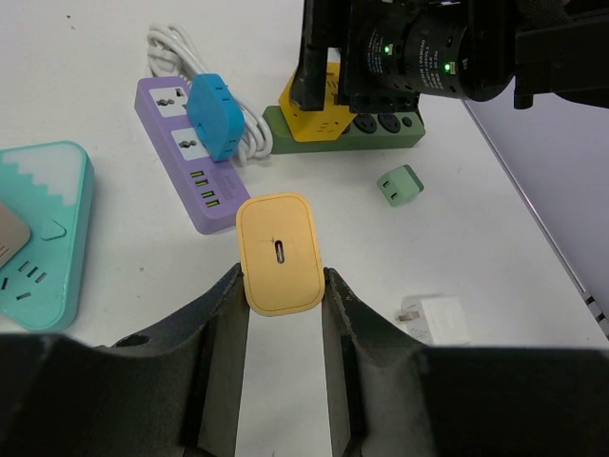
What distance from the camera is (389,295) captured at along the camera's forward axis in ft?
1.33

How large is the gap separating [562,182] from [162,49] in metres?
0.65

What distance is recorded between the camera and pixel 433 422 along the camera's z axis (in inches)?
1.17

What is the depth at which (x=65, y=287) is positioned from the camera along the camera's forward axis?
0.24m

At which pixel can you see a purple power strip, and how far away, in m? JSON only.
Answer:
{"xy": [202, 195], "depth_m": 0.324}

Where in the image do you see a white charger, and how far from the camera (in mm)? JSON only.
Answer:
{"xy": [437, 319], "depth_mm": 376}

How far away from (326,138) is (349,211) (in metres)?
0.09

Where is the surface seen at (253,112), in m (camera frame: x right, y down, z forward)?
(-0.049, -0.118, 0.370)

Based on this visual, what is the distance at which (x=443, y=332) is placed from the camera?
37.3 centimetres

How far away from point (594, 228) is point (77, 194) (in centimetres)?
73.2

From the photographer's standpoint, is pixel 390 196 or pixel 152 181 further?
pixel 390 196

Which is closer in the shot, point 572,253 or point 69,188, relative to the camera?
point 69,188

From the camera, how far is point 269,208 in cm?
13.6

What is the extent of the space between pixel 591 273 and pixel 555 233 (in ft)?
0.28

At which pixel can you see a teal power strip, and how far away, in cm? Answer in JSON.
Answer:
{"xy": [43, 233], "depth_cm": 24.4}

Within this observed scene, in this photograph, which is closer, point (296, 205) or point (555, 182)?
point (296, 205)

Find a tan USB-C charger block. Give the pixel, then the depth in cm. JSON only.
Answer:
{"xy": [281, 249], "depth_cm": 13.1}

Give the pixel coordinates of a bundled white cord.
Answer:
[182,52]

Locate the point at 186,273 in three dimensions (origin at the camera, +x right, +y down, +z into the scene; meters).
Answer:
(-0.099, 0.036, 0.317)

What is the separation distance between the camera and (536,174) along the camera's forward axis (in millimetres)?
668

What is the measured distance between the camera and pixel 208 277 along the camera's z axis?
32.4cm

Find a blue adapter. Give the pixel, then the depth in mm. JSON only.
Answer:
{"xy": [214, 116], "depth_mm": 310}

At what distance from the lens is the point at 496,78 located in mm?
223
